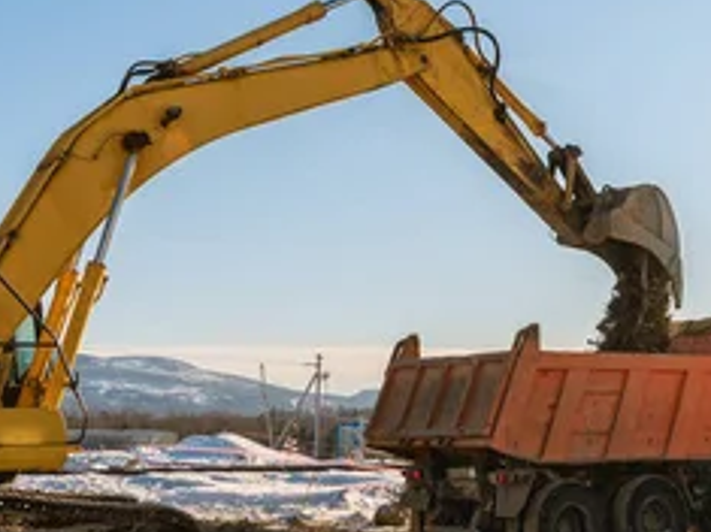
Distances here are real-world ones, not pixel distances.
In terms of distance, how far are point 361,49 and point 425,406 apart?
3694 millimetres

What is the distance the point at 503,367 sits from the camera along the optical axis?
1423cm

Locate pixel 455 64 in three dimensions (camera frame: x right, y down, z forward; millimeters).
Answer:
(1042, -2107, 15436)

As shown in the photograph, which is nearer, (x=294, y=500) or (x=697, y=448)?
(x=697, y=448)

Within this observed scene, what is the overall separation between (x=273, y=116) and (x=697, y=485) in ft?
20.4

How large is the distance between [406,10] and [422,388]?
3907mm

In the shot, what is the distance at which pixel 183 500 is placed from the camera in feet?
73.4

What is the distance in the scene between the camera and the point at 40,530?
478 inches

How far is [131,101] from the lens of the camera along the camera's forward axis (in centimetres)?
1312

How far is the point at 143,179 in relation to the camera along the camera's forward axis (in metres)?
13.2

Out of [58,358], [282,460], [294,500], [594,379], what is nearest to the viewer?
[58,358]

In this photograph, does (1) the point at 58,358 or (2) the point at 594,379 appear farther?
(2) the point at 594,379

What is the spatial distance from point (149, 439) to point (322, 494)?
84.2 ft

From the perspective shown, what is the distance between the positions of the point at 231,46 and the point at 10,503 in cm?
477

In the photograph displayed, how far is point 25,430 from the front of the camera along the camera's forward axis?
39.1 ft

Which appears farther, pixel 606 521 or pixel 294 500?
pixel 294 500

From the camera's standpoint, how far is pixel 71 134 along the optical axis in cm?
1284

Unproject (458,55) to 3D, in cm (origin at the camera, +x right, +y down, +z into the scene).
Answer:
(108, -221, 1546)

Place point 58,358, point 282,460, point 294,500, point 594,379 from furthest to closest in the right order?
point 282,460
point 294,500
point 594,379
point 58,358

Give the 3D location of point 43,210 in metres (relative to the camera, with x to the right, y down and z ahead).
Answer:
(-2.70, -0.49, 12.68)

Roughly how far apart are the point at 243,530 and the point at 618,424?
495 centimetres

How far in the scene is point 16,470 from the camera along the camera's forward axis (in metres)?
12.0

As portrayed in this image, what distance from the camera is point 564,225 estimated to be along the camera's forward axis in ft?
52.5
